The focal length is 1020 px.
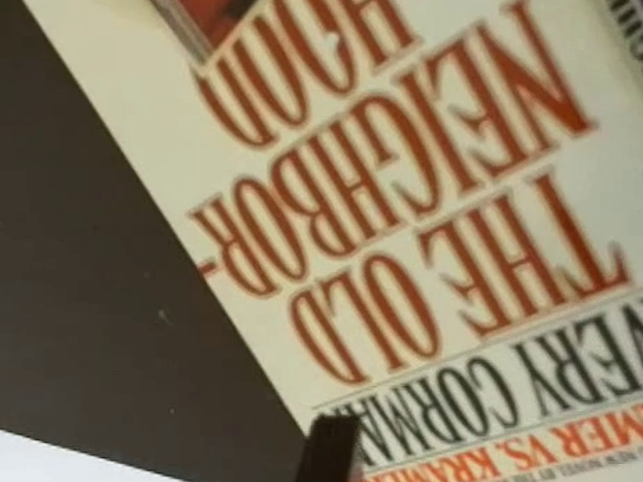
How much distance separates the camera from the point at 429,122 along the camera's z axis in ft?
0.54

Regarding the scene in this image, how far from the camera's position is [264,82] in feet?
0.60

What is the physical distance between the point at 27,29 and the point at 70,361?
12.0 centimetres

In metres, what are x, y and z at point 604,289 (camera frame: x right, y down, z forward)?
(0.044, 0.007, 0.155)

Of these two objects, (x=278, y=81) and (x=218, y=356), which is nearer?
(x=278, y=81)

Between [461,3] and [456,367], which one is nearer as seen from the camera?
[461,3]

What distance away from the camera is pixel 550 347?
166mm

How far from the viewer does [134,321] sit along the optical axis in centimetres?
33.3

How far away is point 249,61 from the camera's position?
0.597ft

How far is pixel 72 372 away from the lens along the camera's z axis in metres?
0.37

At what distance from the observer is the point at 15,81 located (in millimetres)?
314

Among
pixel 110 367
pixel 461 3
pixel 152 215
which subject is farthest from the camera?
pixel 110 367

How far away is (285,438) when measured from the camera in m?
0.31

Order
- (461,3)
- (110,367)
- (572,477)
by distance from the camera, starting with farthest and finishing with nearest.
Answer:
(110,367)
(572,477)
(461,3)

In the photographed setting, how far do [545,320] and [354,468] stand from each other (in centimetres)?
4.6

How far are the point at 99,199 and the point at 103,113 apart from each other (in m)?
0.11

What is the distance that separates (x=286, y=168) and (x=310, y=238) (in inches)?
0.53

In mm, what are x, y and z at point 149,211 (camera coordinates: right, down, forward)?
(-49, -8, 304)

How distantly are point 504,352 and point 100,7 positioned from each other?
0.322 ft

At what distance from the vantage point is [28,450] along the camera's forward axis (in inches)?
32.03

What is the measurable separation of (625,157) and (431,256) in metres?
0.04

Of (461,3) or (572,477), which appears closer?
(461,3)

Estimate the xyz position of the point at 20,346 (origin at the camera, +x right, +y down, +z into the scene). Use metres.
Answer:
(-0.107, 0.039, 0.382)
